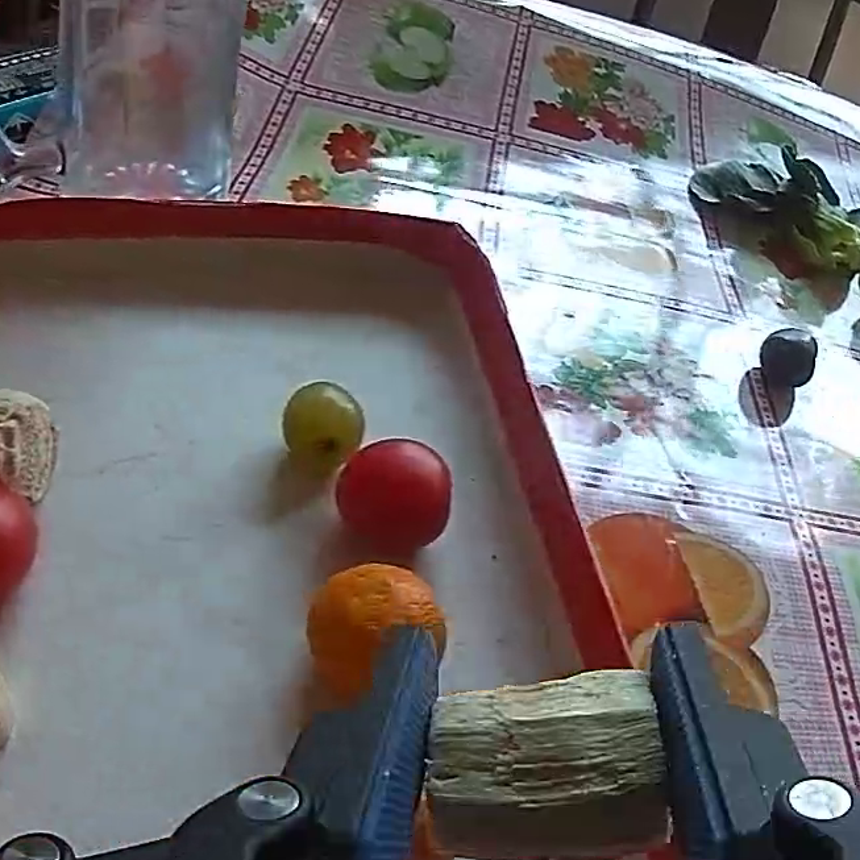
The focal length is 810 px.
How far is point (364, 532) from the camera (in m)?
0.22
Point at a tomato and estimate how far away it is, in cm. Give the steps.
Pixel: (394, 493)
Edges: (335, 499), (452, 499)
Span in pixels = 452 − 335 = 117 px
True span ≈ 3.2 cm
Depth = focal length × true span ÷ span in pixels = 810 × 3.2 ÷ 117 = 22.2 cm
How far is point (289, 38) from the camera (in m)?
0.42
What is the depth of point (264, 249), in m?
0.30
